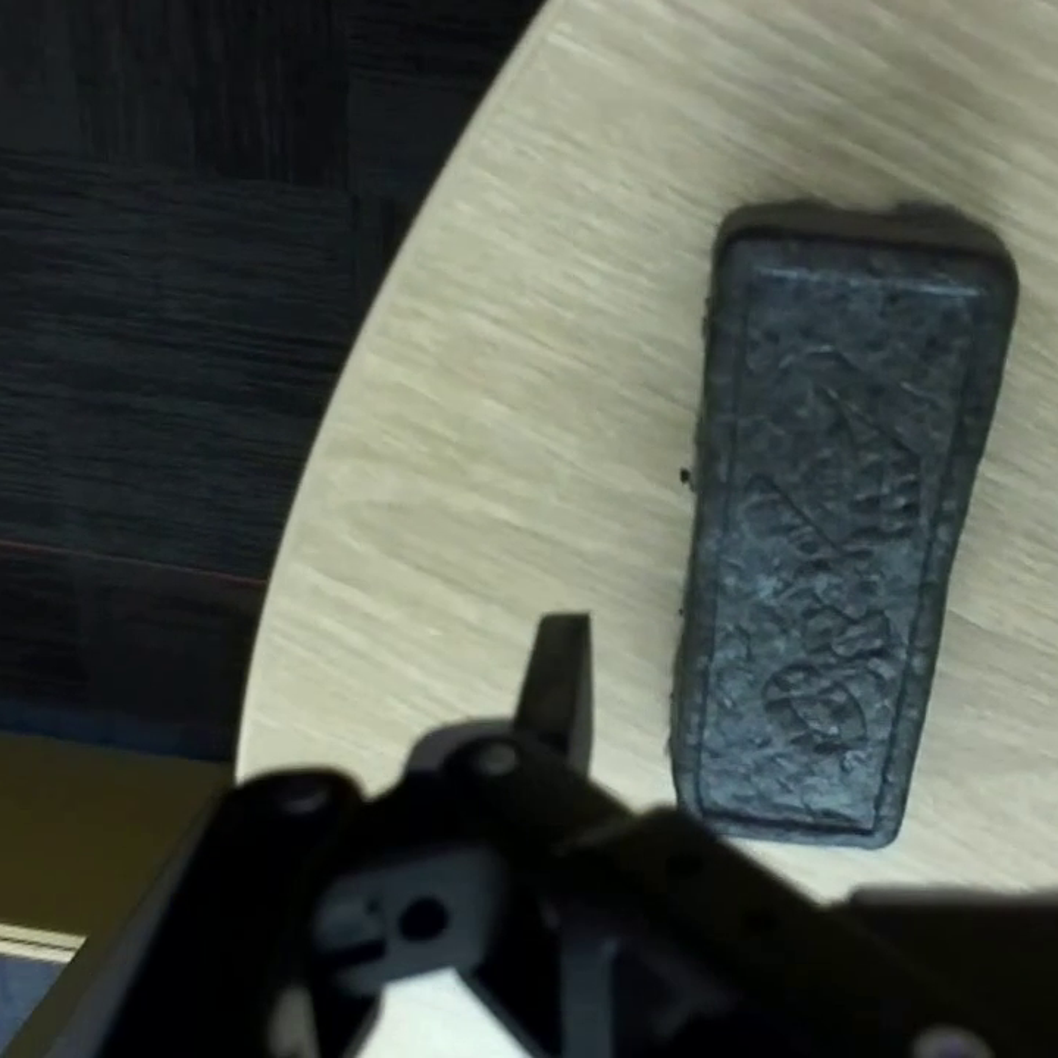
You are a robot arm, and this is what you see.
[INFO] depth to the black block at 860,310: 6.8 in
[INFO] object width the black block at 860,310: 1.8 in
